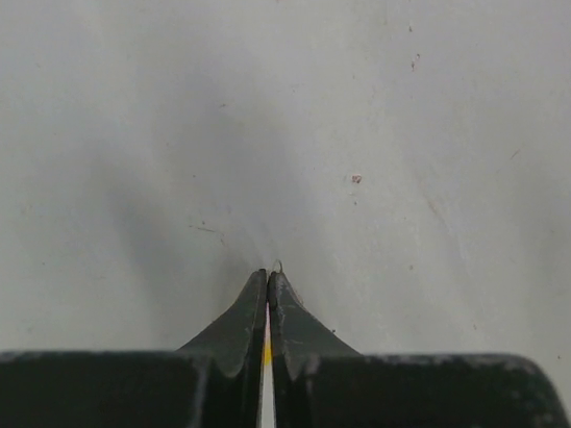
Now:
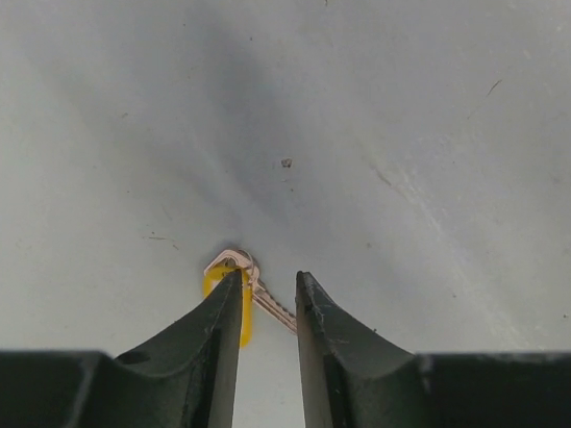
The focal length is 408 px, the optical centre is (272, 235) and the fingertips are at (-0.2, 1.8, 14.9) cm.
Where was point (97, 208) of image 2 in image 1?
[152, 186]
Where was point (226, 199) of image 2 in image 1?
[292, 201]
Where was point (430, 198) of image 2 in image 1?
[465, 231]
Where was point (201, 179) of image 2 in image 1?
[274, 178]
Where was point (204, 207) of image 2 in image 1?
[268, 206]
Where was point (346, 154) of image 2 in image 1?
[406, 181]
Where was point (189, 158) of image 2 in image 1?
[269, 157]
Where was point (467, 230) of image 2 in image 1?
[489, 264]
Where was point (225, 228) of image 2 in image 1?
[281, 230]
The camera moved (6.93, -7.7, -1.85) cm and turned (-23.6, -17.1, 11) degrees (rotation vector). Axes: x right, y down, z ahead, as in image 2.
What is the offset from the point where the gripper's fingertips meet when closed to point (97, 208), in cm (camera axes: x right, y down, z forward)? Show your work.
Same point in image 1: (152, 186)
Lens distortion: small
Without the rotation = (152, 186) rotated by (23.6, 17.1, -11) degrees = (246, 18)
Parallax in y = 18 - 208 = -190 px
Pixels from centre = 18 - 235 = -217 px
Depth = (focal length · move down - pixels from centre · move ahead) / parallax = (408 · (-7.7) - (-217) · (-1.85)) / (-190) = (-3141.6 - 401.45) / (-190) = -3543.05 / (-190) = 18.6 cm
Right of the camera = (x - centre x) · depth / focal length = (97 - 272) · 18.6 / 408 = -8.0 cm
Down from the camera = (y - centre y) · depth / focal length = (208 - 235) · 18.6 / 408 = -1.2 cm
From the fingertips = (right, down, depth) - fingertips = (-8.0, -1.2, 18.6) - (-0.2, 1.8, 14.9) = (-7.8, -3.0, 3.7) cm
Would closing now pinch that exact spot? no
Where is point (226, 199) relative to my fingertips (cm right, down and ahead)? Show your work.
Same point in image 1: (292, 201)
Lens distortion: small
Without the rotation = (292, 201) rotated by (23.6, 17.1, -11) degrees = (406, -12)
Parallax in y = -12 - 199 = -211 px
Pixels from centre = -12 - 235 = -247 px
Depth = (focal length · move down - pixels from centre · move ahead) / parallax = (408 · (-7.7) - (-247) · (-1.85)) / (-211) = (-3141.6 - 456.95) / (-211) = -3598.55 / (-211) = 17.1 cm
Right of the camera = (x - centre x) · depth / focal length = (226 - 272) · 17.1 / 408 = -1.9 cm
Down from the camera = (y - centre y) · depth / focal length = (199 - 235) · 17.1 / 408 = -1.5 cm
From the fingertips = (right, down, depth) - fingertips = (-1.9, -1.5, 17.1) - (-0.2, 1.8, 14.9) = (-1.7, -3.3, 2.2) cm
Would closing now pinch that exact spot? no
